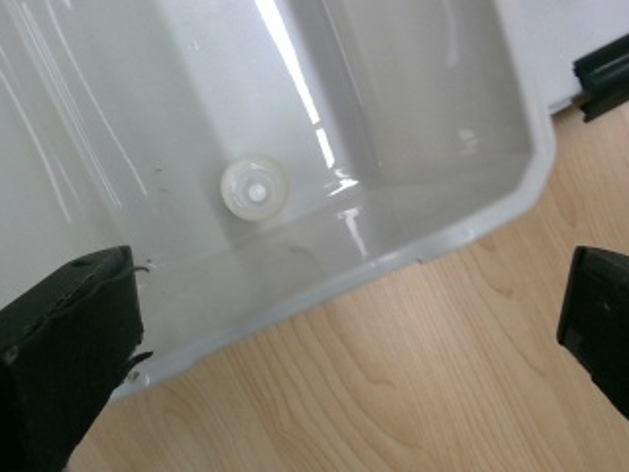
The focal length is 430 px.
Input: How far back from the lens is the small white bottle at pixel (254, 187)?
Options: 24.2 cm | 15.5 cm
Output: 24.2 cm
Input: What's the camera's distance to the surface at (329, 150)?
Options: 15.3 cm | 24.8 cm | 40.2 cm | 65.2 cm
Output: 24.8 cm
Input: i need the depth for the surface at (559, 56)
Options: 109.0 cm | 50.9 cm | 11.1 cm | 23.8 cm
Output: 23.8 cm
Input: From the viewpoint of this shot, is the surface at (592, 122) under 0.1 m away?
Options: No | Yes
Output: No
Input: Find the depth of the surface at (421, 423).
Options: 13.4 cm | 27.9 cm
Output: 27.9 cm
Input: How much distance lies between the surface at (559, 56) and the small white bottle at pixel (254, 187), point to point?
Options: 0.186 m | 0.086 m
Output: 0.186 m
